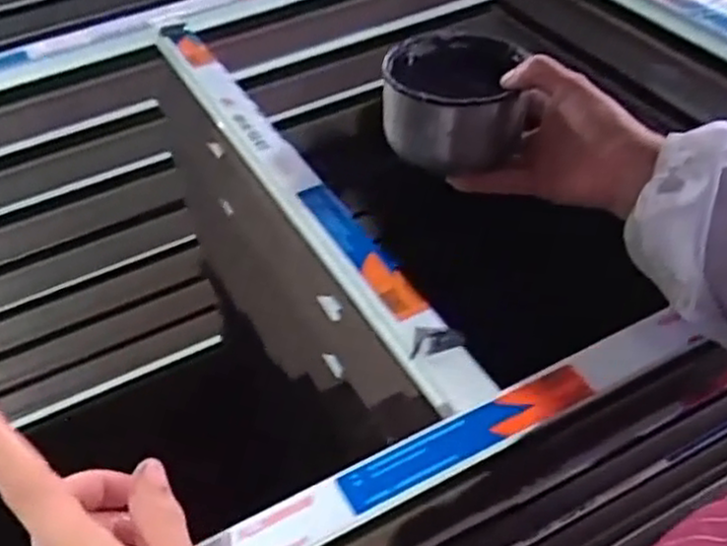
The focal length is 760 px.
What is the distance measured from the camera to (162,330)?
1.100 metres

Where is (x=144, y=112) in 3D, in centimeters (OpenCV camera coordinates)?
(-24.5, -17.9, 84.7)

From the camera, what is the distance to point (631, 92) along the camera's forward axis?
89.6 cm

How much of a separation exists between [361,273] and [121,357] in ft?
2.324

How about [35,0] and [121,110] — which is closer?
[121,110]

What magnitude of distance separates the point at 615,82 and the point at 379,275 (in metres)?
0.543

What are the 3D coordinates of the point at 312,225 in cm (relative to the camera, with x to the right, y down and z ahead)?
(-3.7, -3.5, 55.4)

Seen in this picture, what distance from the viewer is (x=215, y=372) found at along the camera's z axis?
118.4 cm

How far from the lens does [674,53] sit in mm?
800

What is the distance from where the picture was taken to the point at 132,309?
3.453 ft

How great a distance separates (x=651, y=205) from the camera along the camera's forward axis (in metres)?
0.445

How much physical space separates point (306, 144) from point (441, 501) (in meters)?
0.678

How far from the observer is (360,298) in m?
0.513

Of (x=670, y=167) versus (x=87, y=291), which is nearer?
(x=670, y=167)

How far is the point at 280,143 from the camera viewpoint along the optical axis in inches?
24.58

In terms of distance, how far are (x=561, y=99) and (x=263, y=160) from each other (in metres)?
0.240

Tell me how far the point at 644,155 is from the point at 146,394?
894 mm

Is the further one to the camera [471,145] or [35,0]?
[35,0]

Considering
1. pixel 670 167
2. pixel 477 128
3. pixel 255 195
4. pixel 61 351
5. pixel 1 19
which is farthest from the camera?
pixel 1 19

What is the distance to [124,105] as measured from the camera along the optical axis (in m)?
0.836

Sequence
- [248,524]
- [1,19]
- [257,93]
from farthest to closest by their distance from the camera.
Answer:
[1,19] → [257,93] → [248,524]

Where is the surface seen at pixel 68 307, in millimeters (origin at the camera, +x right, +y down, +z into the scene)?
(-401, 48, 1020)

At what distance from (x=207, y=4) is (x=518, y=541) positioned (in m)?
0.647
